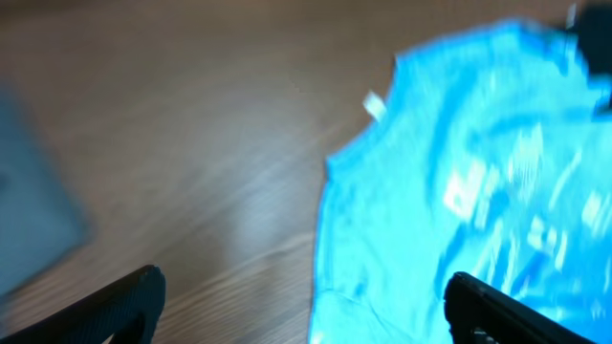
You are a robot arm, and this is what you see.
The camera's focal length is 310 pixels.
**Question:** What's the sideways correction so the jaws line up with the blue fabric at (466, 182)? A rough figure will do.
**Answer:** It comes to 23 cm right.

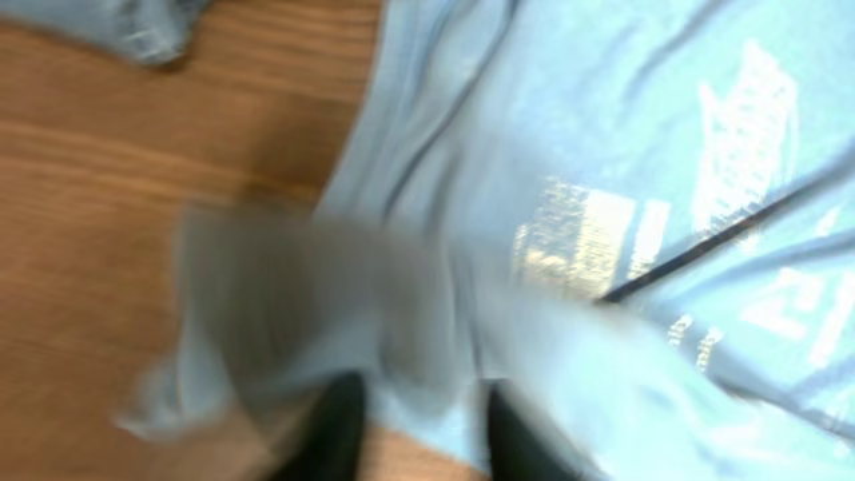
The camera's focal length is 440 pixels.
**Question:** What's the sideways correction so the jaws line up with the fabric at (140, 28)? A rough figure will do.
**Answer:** It comes to 11 cm left.

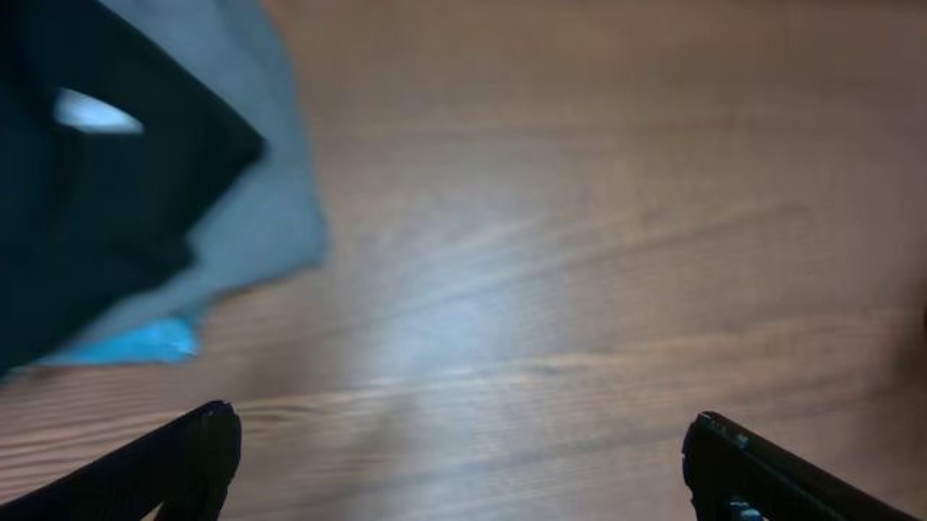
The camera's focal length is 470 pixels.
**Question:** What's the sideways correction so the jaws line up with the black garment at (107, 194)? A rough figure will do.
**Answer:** It comes to 20 cm left.

